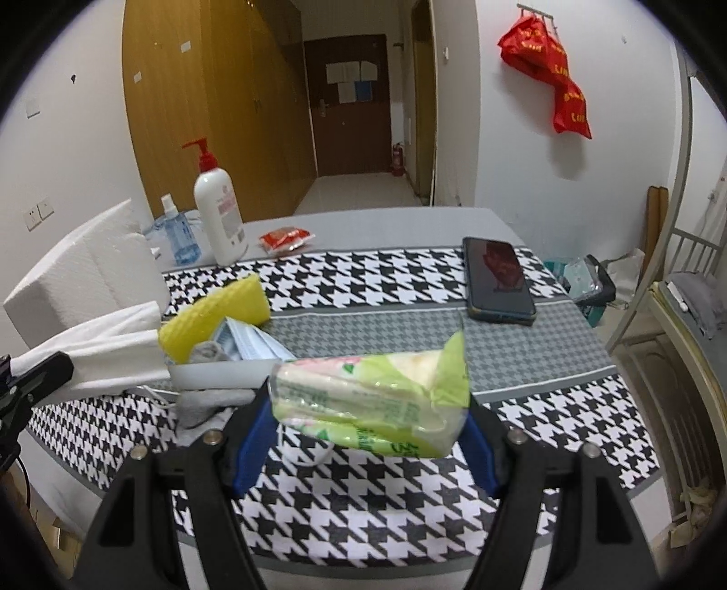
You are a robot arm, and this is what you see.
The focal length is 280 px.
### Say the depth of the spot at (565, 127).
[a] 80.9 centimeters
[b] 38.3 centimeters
[a] 80.9 centimeters

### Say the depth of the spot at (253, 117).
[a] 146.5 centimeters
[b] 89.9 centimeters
[a] 146.5 centimeters

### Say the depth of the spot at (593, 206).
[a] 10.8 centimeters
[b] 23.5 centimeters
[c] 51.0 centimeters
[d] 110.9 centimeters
[d] 110.9 centimeters

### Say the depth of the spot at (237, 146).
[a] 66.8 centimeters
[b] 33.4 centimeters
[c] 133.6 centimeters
[c] 133.6 centimeters

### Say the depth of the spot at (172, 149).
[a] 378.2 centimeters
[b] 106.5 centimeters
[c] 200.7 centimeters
[b] 106.5 centimeters

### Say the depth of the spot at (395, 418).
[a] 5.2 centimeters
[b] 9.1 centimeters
[b] 9.1 centimeters

